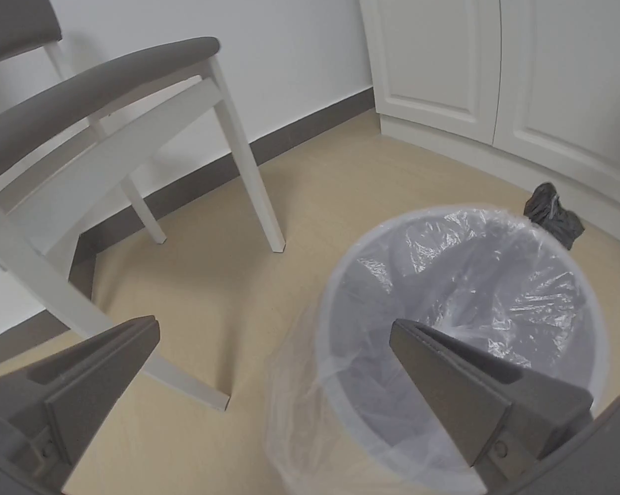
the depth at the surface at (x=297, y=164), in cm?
About 82.3 cm
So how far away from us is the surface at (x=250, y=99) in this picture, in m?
About 0.716 m
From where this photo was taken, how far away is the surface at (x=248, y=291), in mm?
About 518 mm
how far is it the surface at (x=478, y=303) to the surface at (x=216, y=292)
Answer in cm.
About 46.3 cm
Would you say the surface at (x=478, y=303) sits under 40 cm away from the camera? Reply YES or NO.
YES
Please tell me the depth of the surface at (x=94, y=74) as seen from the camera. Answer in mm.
About 123 mm
